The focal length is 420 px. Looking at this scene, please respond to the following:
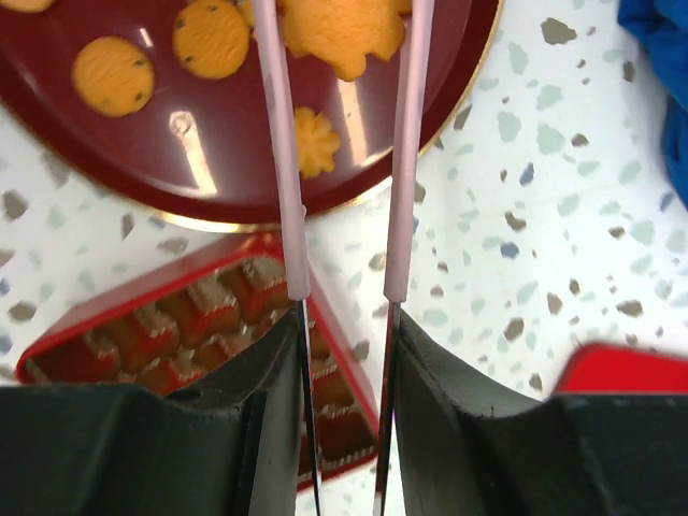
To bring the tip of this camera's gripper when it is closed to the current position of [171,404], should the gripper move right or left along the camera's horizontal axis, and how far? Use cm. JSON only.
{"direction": "left", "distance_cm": 1.6}

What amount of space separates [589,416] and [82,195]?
12.38 inches

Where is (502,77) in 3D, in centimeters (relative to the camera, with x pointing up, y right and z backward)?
(12.3, 9.9, -27.6)

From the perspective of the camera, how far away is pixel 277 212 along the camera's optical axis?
0.904 ft

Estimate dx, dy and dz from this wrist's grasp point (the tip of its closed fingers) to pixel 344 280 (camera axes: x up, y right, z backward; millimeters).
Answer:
(6, -5, -166)

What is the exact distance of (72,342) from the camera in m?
0.28

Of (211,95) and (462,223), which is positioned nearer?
(211,95)

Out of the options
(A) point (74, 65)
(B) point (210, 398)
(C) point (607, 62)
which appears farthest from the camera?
(C) point (607, 62)

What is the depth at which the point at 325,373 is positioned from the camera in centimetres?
29.3

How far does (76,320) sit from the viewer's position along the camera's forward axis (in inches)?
10.07

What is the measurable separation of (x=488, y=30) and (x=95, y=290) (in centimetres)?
30.8

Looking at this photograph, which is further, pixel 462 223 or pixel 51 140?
pixel 462 223

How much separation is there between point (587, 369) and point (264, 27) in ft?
1.23

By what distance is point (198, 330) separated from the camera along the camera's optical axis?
0.30m

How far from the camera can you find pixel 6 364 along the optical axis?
30.9 cm

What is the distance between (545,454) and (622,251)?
35.2 centimetres

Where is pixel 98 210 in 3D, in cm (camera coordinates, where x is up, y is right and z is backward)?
(3.6, -16.8, -27.8)

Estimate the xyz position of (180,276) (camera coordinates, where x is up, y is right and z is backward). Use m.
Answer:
(-0.007, -0.101, -0.248)

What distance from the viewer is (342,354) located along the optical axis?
0.28m

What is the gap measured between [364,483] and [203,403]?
14.67 inches

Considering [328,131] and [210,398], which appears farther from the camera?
[328,131]

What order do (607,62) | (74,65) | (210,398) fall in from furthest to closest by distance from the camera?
(607,62) > (74,65) > (210,398)

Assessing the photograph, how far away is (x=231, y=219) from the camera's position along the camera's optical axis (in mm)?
268

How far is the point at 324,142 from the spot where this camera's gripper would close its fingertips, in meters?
0.15

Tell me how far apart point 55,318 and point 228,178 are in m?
0.17

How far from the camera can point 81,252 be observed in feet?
0.94

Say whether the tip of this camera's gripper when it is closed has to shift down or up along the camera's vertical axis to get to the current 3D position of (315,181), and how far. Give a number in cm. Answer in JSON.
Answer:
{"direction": "up", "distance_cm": 7.3}
